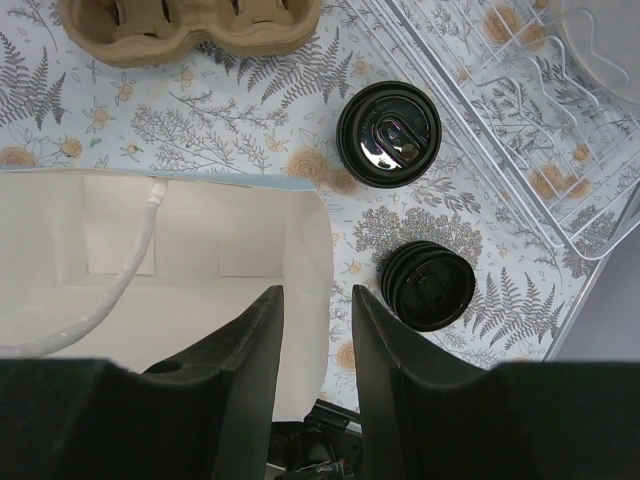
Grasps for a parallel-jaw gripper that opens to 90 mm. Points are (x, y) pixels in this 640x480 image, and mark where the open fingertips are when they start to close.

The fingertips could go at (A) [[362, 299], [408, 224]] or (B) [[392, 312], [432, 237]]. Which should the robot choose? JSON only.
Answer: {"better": "B", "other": "slips"}

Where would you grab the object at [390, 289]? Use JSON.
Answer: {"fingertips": [[401, 315], [447, 246]]}

